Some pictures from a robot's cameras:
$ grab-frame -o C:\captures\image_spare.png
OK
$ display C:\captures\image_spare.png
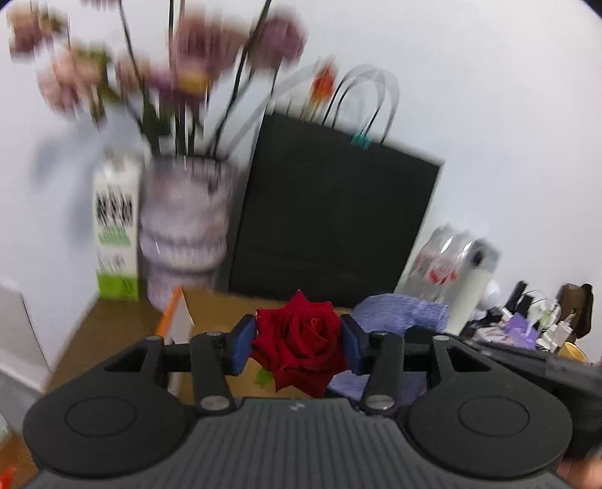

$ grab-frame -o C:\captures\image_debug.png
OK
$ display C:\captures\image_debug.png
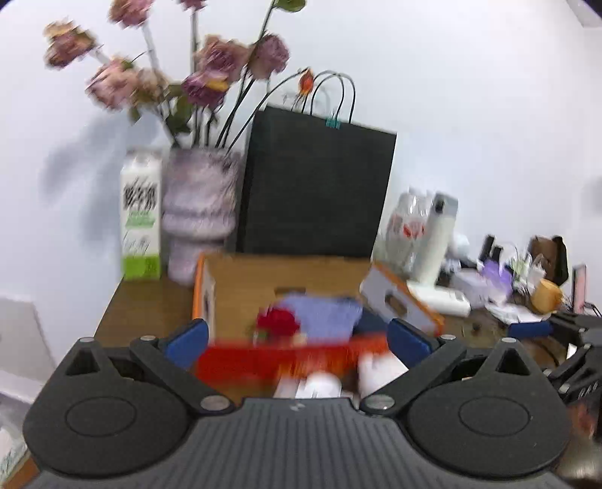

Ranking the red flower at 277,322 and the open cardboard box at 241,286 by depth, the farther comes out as the open cardboard box.
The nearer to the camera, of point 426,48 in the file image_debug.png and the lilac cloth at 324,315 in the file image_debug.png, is the lilac cloth at 324,315 in the file image_debug.png.
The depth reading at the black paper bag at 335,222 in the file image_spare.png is 38.8 cm.
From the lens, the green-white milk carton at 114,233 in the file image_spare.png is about 34.9 cm away.
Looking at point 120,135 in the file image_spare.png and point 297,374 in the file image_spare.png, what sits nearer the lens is point 297,374 in the file image_spare.png.
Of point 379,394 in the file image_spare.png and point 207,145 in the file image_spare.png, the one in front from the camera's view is point 379,394 in the file image_spare.png.
